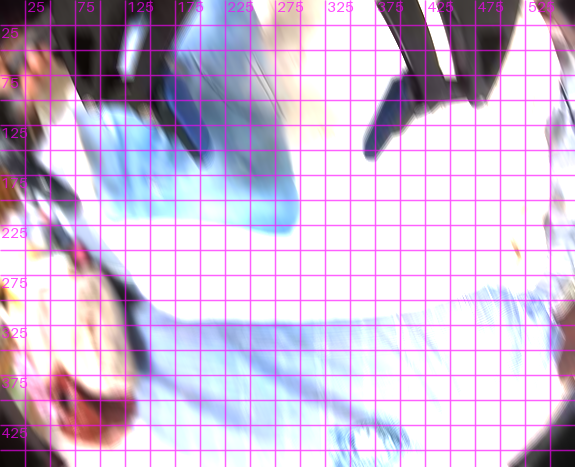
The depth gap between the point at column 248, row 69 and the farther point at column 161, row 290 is 225 mm.
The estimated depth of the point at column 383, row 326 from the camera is 345 mm.
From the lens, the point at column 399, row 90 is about 64 mm away.
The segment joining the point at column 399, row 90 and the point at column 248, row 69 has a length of 131 mm.
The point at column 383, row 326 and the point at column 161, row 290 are 431 mm apart.
